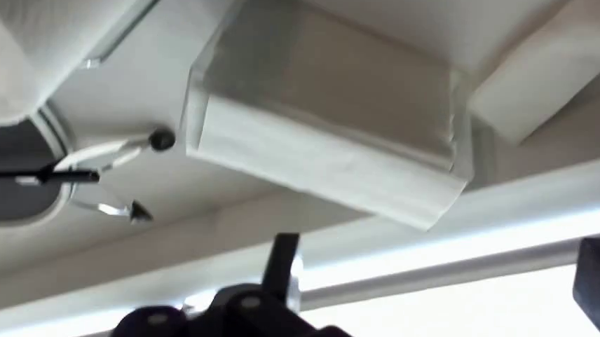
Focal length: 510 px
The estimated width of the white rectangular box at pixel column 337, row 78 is twenty-six centimetres.
